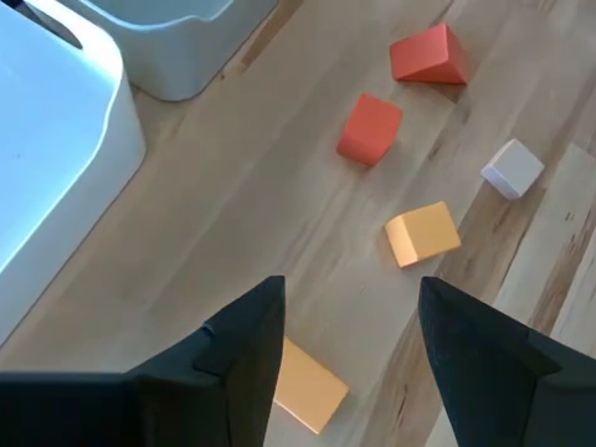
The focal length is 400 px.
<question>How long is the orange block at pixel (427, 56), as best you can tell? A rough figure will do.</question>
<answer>5cm</answer>
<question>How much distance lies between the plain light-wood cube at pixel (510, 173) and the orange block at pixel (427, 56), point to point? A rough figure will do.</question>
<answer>10cm</answer>
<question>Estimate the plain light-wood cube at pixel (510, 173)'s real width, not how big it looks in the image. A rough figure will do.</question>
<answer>3cm</answer>
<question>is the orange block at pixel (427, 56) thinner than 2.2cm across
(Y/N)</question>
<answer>N</answer>
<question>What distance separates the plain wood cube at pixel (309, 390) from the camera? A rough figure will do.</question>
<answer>22cm</answer>
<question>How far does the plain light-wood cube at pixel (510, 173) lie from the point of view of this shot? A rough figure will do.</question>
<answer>27cm</answer>
